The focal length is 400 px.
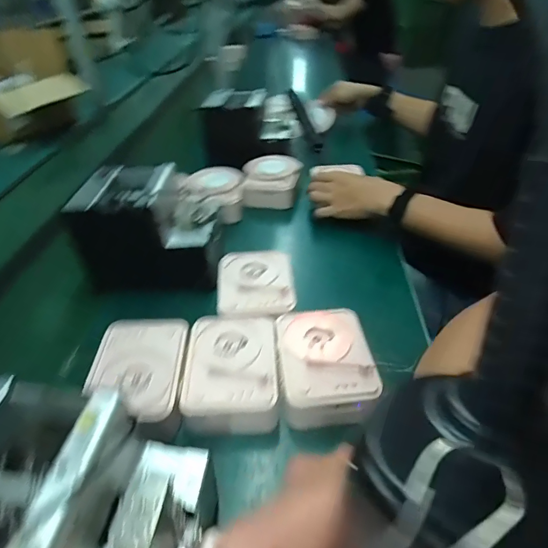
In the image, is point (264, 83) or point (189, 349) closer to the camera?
point (189, 349)

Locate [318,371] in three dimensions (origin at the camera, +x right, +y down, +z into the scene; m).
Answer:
(0.046, 0.100, 0.411)

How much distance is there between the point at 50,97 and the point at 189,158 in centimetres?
42.5

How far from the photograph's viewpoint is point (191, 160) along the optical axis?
4.213 ft

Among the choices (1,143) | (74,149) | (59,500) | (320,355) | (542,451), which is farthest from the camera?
(74,149)

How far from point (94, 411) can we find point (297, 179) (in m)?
0.586

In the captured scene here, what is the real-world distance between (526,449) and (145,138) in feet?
4.028

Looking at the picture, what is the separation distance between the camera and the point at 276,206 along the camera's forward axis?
2.463 ft

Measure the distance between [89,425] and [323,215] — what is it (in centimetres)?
51.6

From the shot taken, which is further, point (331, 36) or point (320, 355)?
point (331, 36)

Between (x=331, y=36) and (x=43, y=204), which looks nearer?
(x=43, y=204)

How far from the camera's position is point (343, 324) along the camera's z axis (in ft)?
1.501

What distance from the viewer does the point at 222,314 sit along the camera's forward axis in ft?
1.575

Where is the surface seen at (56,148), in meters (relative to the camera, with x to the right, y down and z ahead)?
(-0.704, -0.405, 1.275)

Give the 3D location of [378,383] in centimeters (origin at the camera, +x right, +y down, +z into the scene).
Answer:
(10.4, 10.9, 40.2)

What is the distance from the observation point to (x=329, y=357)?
427mm

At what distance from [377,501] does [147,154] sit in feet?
4.273

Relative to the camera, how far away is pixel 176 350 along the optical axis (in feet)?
1.446

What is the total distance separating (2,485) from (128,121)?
1436 millimetres

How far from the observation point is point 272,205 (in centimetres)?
75.1

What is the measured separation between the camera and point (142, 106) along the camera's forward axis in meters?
1.447

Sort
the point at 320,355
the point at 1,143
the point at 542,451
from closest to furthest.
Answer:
1. the point at 542,451
2. the point at 320,355
3. the point at 1,143

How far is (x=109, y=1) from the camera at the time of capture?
2.032m
